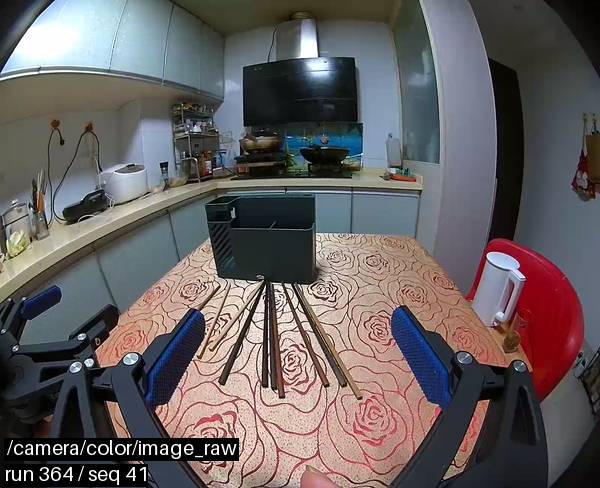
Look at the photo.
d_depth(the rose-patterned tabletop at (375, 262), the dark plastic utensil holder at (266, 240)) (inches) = 3.7
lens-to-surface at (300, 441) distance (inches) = 6.6
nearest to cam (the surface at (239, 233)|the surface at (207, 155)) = surface at (239, 233)
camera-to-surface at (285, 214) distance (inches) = 17.4
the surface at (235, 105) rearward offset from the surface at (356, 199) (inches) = 16.0
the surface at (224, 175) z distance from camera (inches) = 61.3
